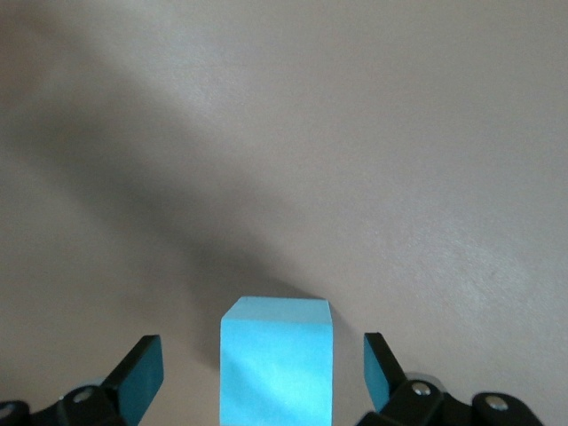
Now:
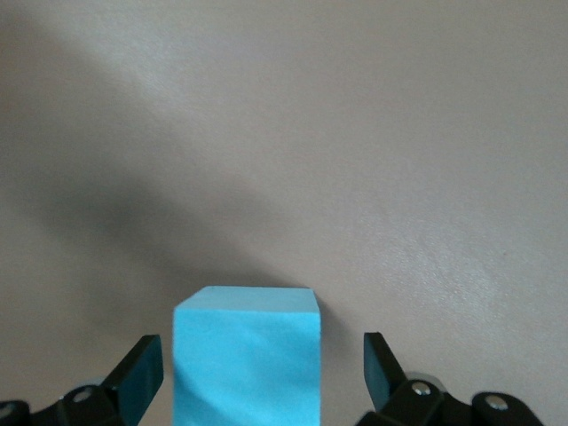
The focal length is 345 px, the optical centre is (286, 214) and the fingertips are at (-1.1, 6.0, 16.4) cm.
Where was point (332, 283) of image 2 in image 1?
[344, 294]
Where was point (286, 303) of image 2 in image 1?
[306, 314]
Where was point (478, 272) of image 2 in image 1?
[470, 289]
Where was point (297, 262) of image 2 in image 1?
[315, 275]
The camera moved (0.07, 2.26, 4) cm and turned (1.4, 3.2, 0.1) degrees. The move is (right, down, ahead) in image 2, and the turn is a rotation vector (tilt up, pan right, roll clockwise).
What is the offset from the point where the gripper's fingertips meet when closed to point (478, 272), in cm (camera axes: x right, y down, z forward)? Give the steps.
Match in image 1: (470, 289)
Lens distortion: small
Corrected for the turn = (470, 289) rotated by (-1.4, -3.2, -0.1) degrees = (447, 295)
Shift in x = 447 - 478 = -31 px
Pixels from centre = 447 - 286 = 161 px
Depth = (focal length * move right - pixels from centre * move ahead) / shift = (345 * 0.07 - 161 * 4) / (-31) = (24.15 - 644) / (-31) = -619.85 / (-31) = 20.0 cm
Right of the camera ≈ 11.3 cm
Down from the camera ≈ 3.4 cm
From the fingertips = (right, down, depth) - fingertips = (11.3, 3.4, 20.0) - (-1.1, 6.0, 16.4) = (12.4, -2.6, 3.6) cm
Would the fingertips close on that exact spot? no
